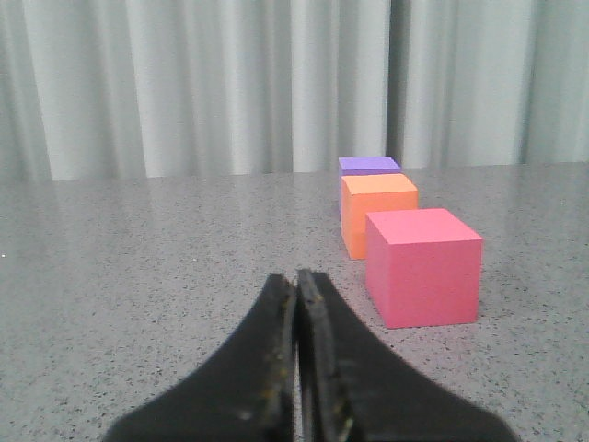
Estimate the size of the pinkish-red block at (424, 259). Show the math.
True size ≈ 8.2 cm
Endpoints: (424, 209), (424, 325)
Size in the image = 325 − 209 = 116 px
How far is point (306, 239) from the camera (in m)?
0.447
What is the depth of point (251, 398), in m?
0.061
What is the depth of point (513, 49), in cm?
67.4
